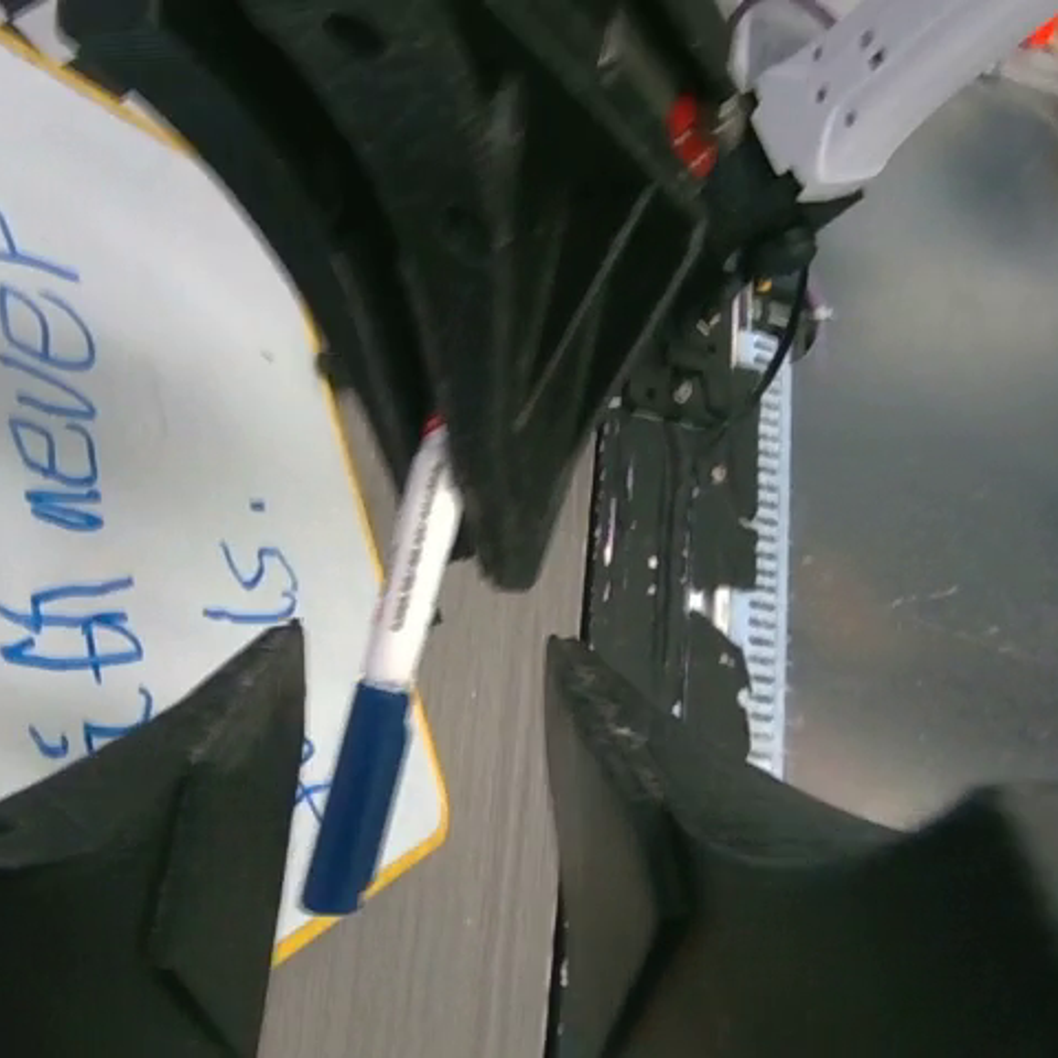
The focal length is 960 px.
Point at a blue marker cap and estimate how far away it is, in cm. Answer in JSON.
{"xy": [369, 770], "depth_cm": 17.0}
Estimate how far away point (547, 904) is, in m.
0.501
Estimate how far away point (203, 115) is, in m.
0.136
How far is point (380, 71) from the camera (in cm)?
11.5
